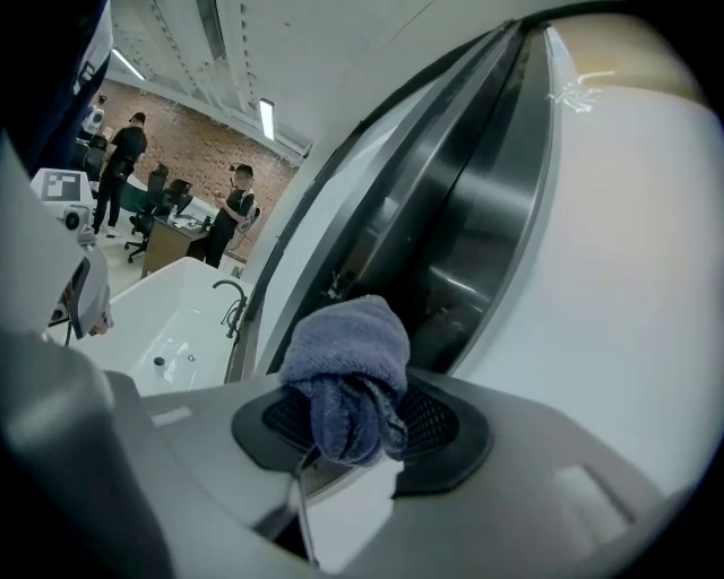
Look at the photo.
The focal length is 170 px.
Relative to the camera, the spot at <241, 174> sits at a depth of 157 cm.
Measured from the camera, the farther of the spot at <223, 243> and the spot at <284, 216> is the spot at <284, 216>.
The z-distance from the camera to the spot at <229, 209> is 157 cm.
